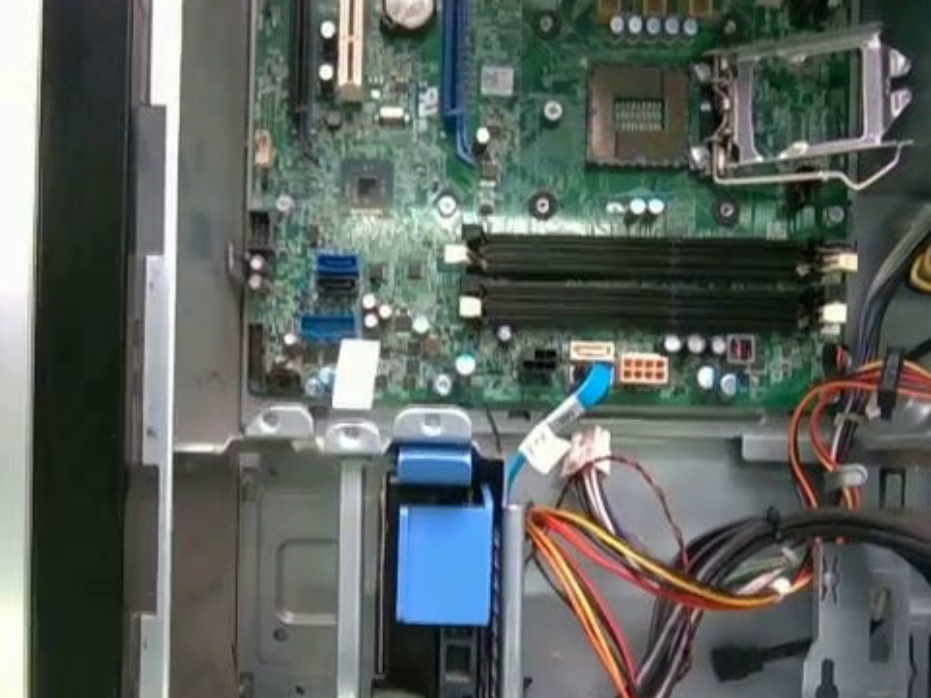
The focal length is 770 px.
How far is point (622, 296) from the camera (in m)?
0.30
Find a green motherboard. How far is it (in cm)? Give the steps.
Location: (478, 180)
Endpoints: (250, 193), (846, 193)
Span in pixels = 846 - 250 = 596 px
True span: about 24.3 cm
Depth = focal length * true span / span in pixels = 770 * 24.3 / 596 = 31.4 cm
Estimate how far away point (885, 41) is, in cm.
29.6
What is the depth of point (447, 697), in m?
0.18
